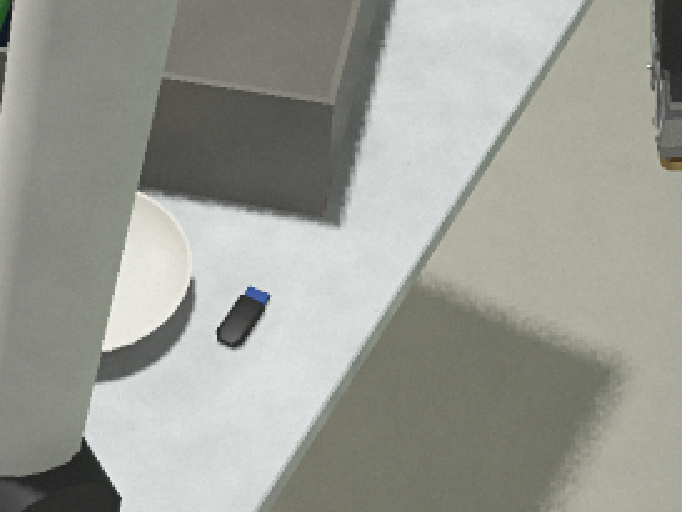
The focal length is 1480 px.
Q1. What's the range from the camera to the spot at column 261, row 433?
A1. 39.3in

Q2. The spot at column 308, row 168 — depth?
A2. 42.5in

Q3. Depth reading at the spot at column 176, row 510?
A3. 37.7in

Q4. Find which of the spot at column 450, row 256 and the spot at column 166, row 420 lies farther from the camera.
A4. the spot at column 450, row 256

